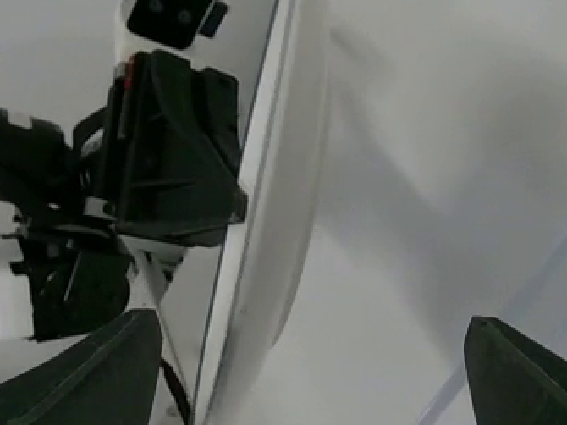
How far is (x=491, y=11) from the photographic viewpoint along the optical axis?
0.47 meters

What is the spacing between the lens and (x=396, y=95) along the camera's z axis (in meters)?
0.53

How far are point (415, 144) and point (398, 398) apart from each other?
0.608ft

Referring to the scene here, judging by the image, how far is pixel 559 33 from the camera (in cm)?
41.4

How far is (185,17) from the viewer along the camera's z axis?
397mm

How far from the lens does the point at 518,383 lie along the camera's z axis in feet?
0.35

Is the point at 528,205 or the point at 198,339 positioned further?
the point at 198,339

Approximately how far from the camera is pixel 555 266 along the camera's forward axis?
0.38m

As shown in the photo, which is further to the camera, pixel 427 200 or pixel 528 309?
pixel 427 200

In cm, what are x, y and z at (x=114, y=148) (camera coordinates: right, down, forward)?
(-9.1, -3.4, 36.6)

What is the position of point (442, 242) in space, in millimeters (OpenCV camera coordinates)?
(109, 21, 451)

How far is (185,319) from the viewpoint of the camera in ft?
2.35

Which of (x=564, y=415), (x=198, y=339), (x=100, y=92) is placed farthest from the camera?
(x=100, y=92)

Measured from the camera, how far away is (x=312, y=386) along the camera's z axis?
1.720 feet

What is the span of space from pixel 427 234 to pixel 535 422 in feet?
1.22

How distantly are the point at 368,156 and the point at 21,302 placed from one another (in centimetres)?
27.8

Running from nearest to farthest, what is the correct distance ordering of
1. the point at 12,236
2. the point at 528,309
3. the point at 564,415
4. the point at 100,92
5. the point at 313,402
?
the point at 564,415 < the point at 528,309 < the point at 12,236 < the point at 313,402 < the point at 100,92

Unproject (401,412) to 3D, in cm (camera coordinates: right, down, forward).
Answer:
(8.1, 13.5, 44.3)

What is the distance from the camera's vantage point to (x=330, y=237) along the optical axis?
550mm

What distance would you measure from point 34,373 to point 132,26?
12.21 inches

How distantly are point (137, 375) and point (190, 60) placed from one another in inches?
11.97

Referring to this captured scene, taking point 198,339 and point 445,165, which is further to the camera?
point 198,339

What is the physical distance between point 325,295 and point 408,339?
0.332 ft
